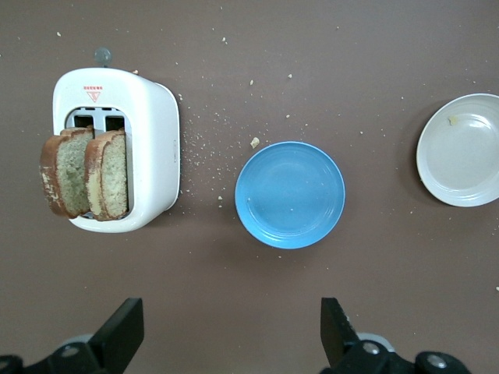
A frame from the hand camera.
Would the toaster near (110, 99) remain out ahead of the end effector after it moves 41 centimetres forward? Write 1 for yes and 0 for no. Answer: 0
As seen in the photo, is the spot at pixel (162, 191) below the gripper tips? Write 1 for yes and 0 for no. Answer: 0.
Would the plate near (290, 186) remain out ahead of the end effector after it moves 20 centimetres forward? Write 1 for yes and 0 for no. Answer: 1
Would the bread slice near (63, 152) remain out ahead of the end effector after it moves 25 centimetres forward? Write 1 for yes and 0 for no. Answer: 0
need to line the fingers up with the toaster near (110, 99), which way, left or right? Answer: Left, that's it.
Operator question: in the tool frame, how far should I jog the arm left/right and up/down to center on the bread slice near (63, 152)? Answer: It's 206 millimetres left and 90 millimetres up in the gripper's frame.
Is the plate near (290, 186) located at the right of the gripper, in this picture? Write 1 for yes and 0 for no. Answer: 1
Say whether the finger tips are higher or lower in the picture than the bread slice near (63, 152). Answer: The finger tips are lower in the picture.
